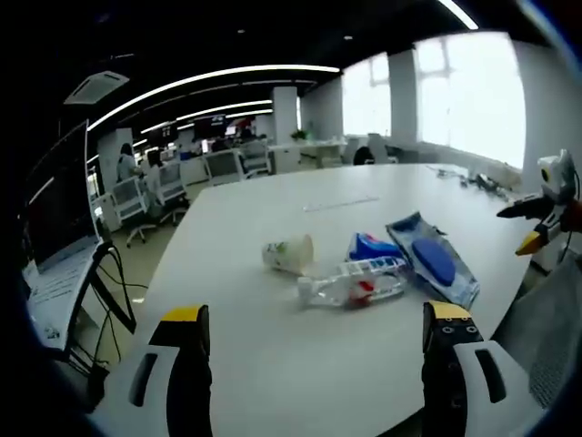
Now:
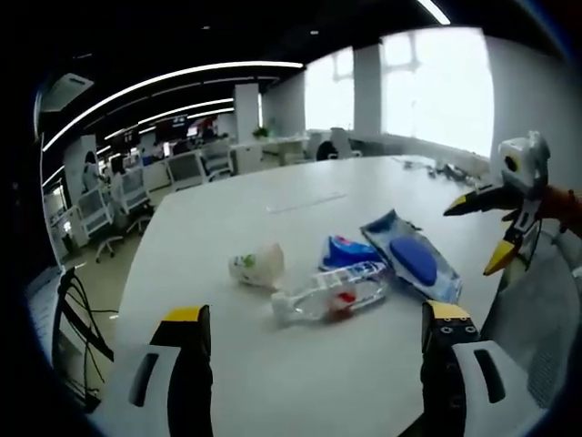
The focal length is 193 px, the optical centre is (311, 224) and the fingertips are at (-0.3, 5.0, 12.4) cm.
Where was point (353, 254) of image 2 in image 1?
[378, 251]
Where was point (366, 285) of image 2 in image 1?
[386, 279]
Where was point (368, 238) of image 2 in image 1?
[393, 236]
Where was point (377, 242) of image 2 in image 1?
[400, 240]
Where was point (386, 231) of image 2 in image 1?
[410, 231]
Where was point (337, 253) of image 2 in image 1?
[364, 249]
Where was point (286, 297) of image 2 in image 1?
[311, 281]
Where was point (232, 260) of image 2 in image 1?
[265, 247]
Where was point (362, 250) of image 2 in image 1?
[387, 248]
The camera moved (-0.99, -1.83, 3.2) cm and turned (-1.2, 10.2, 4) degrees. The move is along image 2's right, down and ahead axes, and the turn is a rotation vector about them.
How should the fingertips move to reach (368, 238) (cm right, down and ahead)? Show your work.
Same point in image 1: (393, 236)
Lens distortion: too large to triangulate
Depth ≈ 32.4 cm
Right of the camera ≈ 9.9 cm
Down from the camera ≈ 2.3 cm
Offset = (right, down, depth) − fingertips = (9.9, 2.3, 32.4) − (-0.3, 5.0, 12.4) = (10.2, -2.7, 20.0) cm
Between the fingers? no
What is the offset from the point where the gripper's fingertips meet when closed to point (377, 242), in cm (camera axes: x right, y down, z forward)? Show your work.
Same point in image 1: (400, 240)
Lens distortion: too large to triangulate
Depth ≈ 31.9 cm
Right of the camera ≈ 11.5 cm
Down from the camera ≈ 3.1 cm
Offset = (right, down, depth) − fingertips = (11.5, 3.1, 31.9) − (-0.3, 5.0, 12.4) = (11.8, -1.9, 19.5) cm
Between the fingers? no
